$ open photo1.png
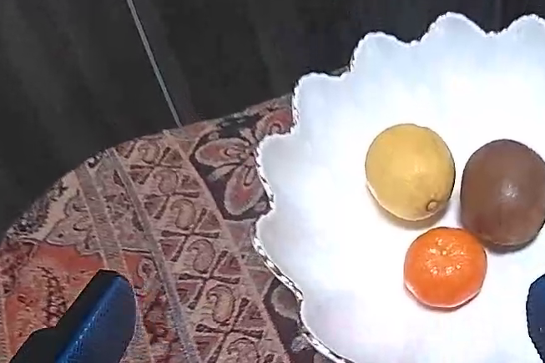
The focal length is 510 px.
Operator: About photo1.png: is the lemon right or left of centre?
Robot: right
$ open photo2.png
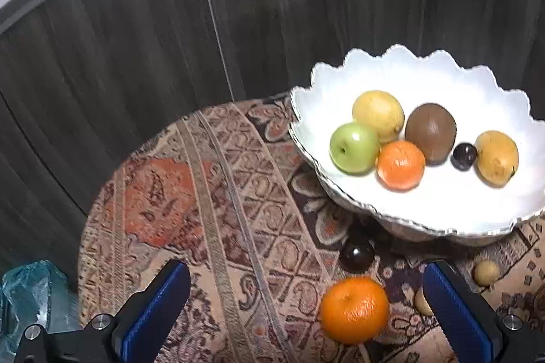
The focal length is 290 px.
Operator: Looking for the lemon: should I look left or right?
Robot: right
